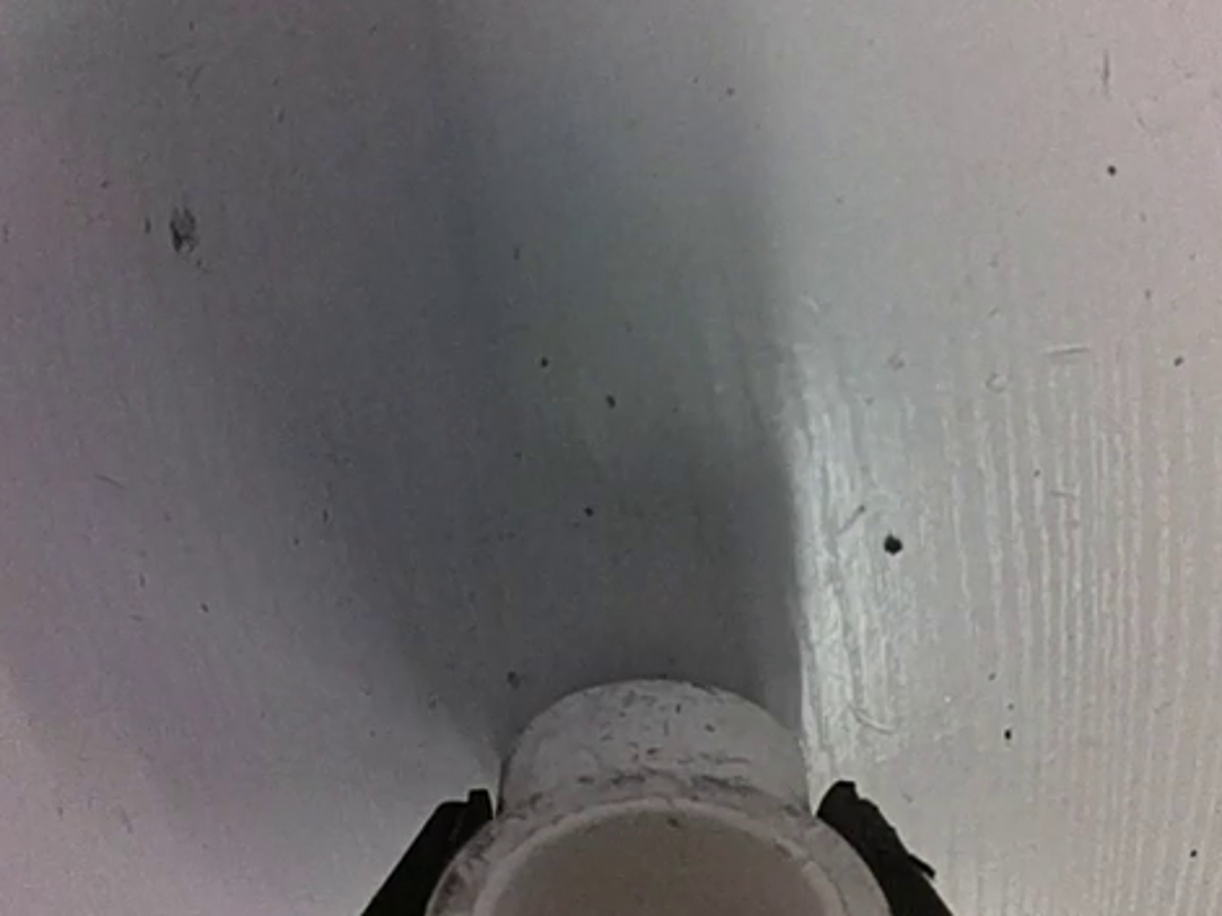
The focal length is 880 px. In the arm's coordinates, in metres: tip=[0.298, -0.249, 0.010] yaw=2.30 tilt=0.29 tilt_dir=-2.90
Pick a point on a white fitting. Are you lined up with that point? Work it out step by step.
White fitting: pixel (655, 883)
Spot straight below the gripper: (668, 835)
Offset right in the image ≈ -0.005 m
Offset up in the image ≈ 0.014 m, after correcting for the viewing angle (in raw pixels, the point is below the landing spot)
Image right, in the arm's axes = (cos(yaw), sin(yaw)) = (cos(2.30), sin(2.30)) = (-0.666, 0.746)
Image up, in the arm's axes = (-sin(yaw), cos(yaw)) = (-0.746, -0.666)
Move = offset right × image right + offset up × image up = -0.005 × (-0.666, 0.746) + 0.014 × (-0.746, -0.666) = (-0.007, -0.013) m
New position = tip + move = (0.298, -0.249) + (-0.007, -0.013) = (0.291, -0.262) m
Distance to move = √((-0.007)² + (-0.013)²) = 0.015 m
Lined up (within 0.02 m)? 0.015 < 0.02, so yes
